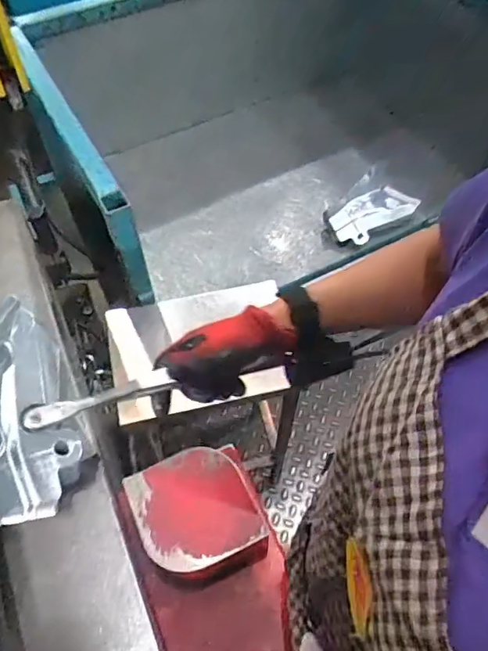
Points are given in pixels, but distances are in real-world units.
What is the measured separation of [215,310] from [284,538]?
2.107ft

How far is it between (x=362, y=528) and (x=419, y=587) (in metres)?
0.047

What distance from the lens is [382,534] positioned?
27.1 centimetres

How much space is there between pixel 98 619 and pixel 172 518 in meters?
0.120

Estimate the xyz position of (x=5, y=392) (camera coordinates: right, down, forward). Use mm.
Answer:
(-245, 69, 535)

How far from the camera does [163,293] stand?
3.990ft

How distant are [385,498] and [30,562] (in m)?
0.435

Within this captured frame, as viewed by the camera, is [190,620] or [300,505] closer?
[190,620]

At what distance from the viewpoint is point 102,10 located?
4.245 feet

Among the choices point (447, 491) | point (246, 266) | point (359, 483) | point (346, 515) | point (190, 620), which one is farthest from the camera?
point (246, 266)

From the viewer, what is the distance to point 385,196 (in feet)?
4.289

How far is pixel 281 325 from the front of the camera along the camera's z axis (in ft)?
1.614

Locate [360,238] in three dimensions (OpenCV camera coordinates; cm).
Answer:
(28.6, -21.5, 127.9)

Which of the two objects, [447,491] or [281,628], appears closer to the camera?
[447,491]

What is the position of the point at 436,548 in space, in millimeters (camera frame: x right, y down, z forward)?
(90, 104, 242)

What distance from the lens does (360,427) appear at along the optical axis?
0.308 m

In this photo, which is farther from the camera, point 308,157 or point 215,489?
point 308,157

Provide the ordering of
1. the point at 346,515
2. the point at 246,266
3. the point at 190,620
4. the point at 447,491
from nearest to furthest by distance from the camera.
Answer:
the point at 447,491, the point at 346,515, the point at 190,620, the point at 246,266

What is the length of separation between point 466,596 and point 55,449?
41.7 cm

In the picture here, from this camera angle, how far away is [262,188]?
1426mm

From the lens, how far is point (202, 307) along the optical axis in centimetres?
100.0

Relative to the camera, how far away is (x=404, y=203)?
128.6cm

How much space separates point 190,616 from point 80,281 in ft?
2.279
